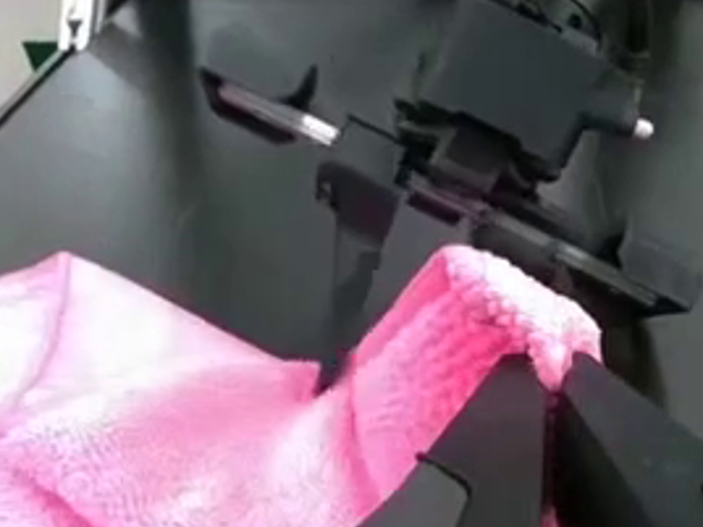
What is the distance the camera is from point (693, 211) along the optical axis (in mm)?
364

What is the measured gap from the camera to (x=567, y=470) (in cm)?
8.7

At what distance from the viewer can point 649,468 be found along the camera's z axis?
0.071 m

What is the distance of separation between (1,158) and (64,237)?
0.283 ft

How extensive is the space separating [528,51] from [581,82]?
0.66 inches

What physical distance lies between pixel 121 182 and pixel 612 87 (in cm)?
26.6

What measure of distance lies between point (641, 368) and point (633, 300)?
0.117 feet

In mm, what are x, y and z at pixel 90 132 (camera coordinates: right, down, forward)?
(-133, -68, 460)

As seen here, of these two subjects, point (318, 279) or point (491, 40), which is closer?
point (491, 40)

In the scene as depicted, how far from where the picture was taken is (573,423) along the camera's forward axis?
0.085 metres

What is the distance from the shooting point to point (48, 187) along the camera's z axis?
1.392 ft

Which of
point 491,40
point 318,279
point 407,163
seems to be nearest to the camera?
point 491,40

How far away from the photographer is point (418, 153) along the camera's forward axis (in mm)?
271

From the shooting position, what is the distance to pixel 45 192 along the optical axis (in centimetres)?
42.0

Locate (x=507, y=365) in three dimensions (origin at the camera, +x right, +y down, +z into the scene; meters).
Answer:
(0.019, 0.012, 0.100)

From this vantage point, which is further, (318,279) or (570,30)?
(318,279)

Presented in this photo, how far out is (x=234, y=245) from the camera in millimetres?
377

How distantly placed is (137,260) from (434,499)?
0.322 meters

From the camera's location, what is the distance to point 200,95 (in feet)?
1.577

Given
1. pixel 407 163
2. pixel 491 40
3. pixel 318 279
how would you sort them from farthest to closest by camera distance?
pixel 318 279, pixel 407 163, pixel 491 40

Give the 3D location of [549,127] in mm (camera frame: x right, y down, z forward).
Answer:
(55, -38, 232)

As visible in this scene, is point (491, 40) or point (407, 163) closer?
point (491, 40)

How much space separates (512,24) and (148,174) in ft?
0.797
